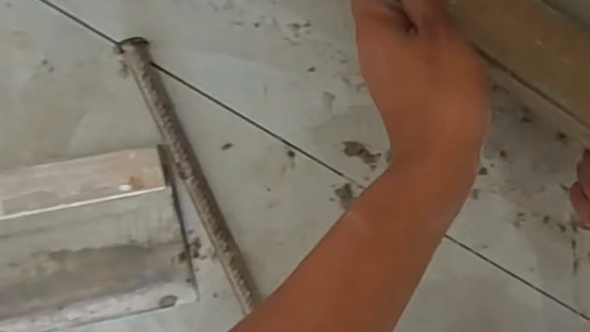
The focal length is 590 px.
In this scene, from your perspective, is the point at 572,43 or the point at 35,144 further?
the point at 35,144

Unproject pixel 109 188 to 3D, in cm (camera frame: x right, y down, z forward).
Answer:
(-11.8, 1.5, 42.7)

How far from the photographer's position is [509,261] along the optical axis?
430 mm

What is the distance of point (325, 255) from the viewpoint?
26.7 cm

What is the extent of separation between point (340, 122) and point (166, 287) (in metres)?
0.169

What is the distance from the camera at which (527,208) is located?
1.399 ft

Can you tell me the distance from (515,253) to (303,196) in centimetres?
16.7

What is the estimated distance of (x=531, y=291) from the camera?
431 millimetres

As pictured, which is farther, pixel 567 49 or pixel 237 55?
pixel 237 55

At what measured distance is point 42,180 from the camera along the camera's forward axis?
431mm

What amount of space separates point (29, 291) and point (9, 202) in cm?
6.3

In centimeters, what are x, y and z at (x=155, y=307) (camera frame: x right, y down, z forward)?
(-9.4, 10.0, 44.3)

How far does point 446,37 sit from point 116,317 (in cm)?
30.4

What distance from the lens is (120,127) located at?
0.439m

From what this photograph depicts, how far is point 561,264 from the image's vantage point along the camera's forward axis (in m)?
0.429

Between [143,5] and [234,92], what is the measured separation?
0.271 ft

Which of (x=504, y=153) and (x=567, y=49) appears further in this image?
(x=504, y=153)

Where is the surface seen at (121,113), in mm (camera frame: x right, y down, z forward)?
(-114, -35, 439)

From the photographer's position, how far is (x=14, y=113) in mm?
444

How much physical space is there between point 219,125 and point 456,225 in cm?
18.7

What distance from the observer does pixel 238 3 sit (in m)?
0.433
